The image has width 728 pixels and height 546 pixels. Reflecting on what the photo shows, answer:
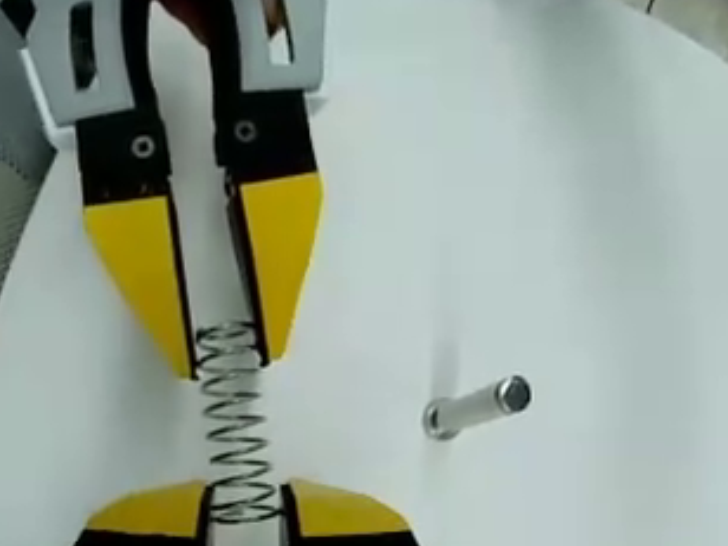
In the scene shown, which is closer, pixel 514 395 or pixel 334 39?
pixel 514 395

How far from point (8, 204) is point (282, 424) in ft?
0.583

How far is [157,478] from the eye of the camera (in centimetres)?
15.8

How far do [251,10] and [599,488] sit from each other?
0.231 m

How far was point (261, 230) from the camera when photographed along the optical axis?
11.8cm

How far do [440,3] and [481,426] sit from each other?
0.921 feet

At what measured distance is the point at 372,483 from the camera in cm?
17.7

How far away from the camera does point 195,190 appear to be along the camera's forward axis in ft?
0.696

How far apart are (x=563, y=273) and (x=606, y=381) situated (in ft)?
0.190

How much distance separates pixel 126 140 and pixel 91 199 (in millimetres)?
17

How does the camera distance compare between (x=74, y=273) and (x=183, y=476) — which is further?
(x=74, y=273)

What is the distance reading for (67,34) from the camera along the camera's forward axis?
0.097m

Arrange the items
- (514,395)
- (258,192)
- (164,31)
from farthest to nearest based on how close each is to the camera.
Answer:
(164,31) → (514,395) → (258,192)

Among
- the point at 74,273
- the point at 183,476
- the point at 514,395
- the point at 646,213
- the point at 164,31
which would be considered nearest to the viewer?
the point at 514,395

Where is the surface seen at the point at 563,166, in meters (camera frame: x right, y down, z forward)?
(0.121, -0.060, 0.276)

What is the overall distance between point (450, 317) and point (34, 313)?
0.176m

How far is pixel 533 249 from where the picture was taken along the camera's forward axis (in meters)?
0.242

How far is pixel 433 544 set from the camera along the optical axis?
0.565 feet

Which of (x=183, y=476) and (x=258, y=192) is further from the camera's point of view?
(x=183, y=476)

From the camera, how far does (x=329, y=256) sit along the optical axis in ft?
0.700

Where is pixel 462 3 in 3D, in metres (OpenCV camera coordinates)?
(0.083, -0.194, 0.329)

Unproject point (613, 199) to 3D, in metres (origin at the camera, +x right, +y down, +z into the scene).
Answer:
(0.154, -0.042, 0.276)

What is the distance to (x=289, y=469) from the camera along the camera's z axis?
6.78 inches
